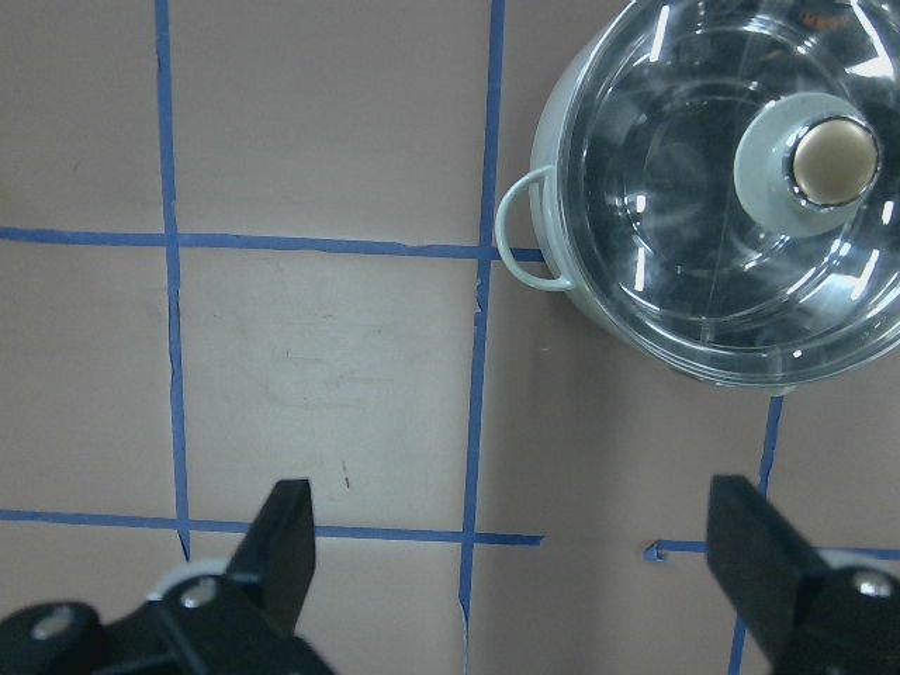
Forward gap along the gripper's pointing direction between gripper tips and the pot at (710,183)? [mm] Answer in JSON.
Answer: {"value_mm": 313}
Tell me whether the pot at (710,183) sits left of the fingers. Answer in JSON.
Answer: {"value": false}
